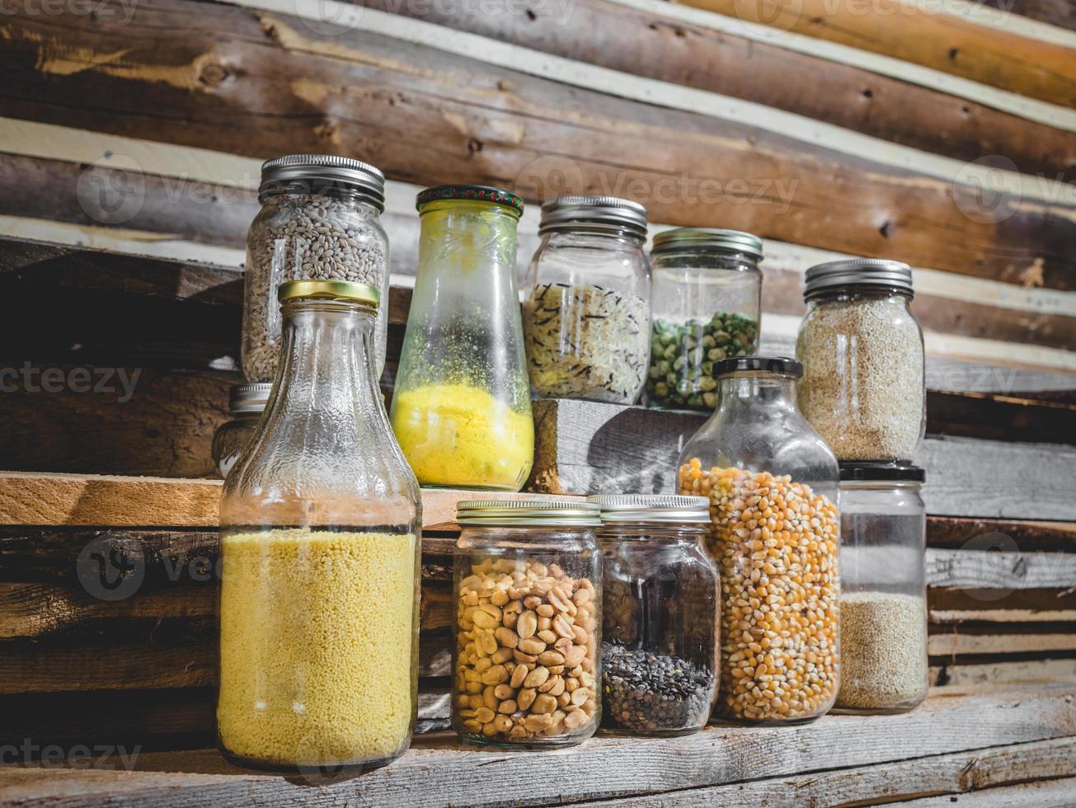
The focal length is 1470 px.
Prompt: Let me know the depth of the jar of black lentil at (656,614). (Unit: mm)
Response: roughly 834 mm

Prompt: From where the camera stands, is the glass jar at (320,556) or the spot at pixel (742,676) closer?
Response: the glass jar at (320,556)

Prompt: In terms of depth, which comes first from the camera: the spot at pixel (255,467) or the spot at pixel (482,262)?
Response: the spot at pixel (255,467)

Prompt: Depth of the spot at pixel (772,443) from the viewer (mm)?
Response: roughly 896 mm

